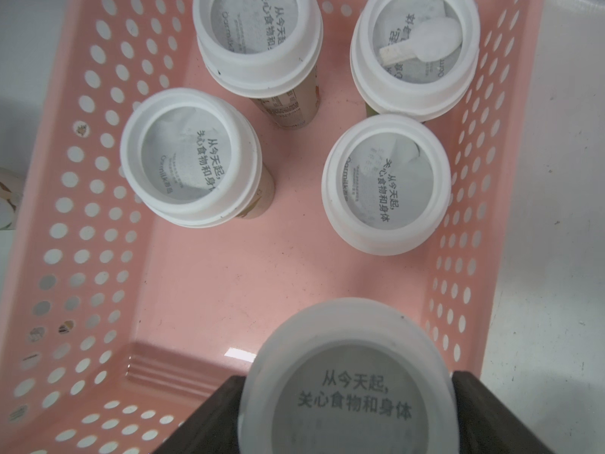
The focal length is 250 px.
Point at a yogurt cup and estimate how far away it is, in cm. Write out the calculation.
Pixel: (258, 40)
Edges: (205, 64), (315, 64)
Size in the image = 315 - 205 = 110 px
True size ≈ 6.4 cm
Distance from the camera = focal length * true size / size in the image = 250 * 6.4 / 110 = 14.5 cm
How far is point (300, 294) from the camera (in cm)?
20.8
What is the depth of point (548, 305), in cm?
20.3
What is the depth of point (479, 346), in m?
0.12
